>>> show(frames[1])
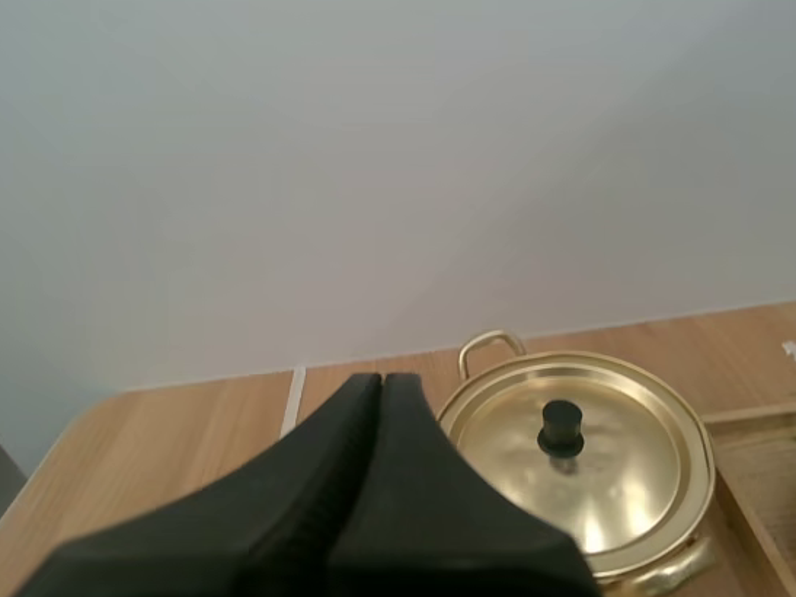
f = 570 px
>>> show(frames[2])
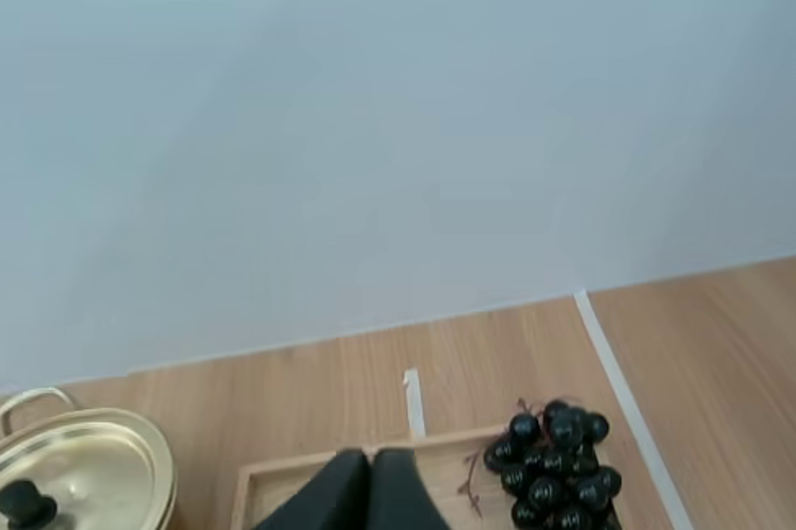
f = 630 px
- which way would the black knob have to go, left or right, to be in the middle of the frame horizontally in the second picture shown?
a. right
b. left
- a.
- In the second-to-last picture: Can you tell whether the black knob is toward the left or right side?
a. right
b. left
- a.
